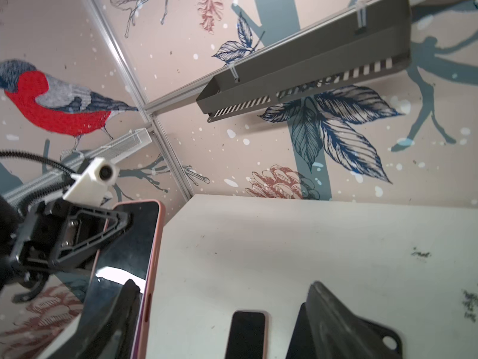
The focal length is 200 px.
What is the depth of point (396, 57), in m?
0.294
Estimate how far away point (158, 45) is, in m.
0.672
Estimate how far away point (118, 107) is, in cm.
77.1
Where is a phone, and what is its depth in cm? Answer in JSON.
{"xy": [249, 327], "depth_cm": 38.7}
